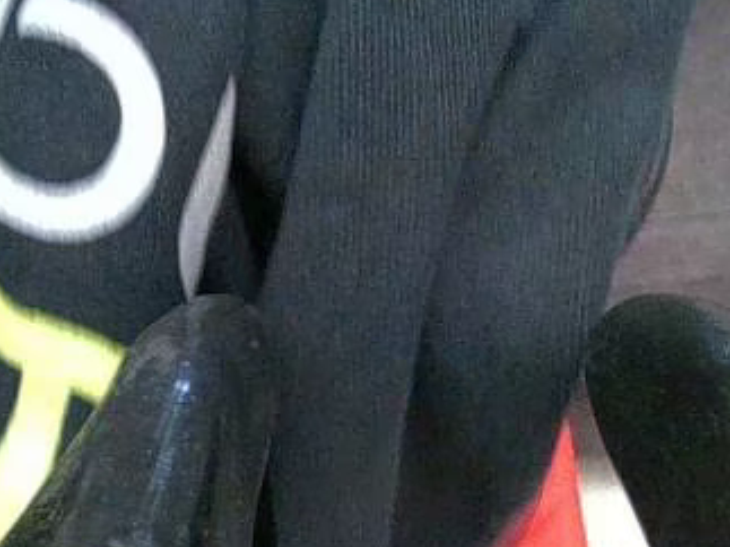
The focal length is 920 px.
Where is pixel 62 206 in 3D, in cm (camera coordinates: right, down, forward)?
(-3.4, -0.8, 10.2)

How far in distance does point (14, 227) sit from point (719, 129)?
0.593 m

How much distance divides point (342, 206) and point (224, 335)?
0.071 ft

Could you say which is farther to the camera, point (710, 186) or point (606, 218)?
point (710, 186)

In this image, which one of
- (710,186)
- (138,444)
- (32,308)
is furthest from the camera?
(710,186)

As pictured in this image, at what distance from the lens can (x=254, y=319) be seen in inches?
4.04

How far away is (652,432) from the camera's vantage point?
0.297 ft

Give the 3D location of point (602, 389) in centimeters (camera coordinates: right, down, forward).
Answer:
(2.7, 1.3, 10.5)

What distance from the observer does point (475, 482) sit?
0.392ft

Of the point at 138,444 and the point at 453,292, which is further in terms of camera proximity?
the point at 453,292

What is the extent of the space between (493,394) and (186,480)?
5.8 cm

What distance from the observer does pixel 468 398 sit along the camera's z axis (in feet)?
0.380

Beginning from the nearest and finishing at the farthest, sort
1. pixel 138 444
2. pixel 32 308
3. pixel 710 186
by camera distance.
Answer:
pixel 138 444 < pixel 32 308 < pixel 710 186

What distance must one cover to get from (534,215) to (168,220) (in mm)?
43

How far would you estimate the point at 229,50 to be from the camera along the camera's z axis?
106 millimetres

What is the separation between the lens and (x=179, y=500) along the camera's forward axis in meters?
0.063

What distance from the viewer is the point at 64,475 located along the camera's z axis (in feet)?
0.218

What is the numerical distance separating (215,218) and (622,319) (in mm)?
48

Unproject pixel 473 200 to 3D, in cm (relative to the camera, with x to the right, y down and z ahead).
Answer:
(1.3, -0.9, 11.1)

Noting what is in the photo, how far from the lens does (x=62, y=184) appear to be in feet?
0.335

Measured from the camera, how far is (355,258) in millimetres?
105

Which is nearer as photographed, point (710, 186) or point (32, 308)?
point (32, 308)
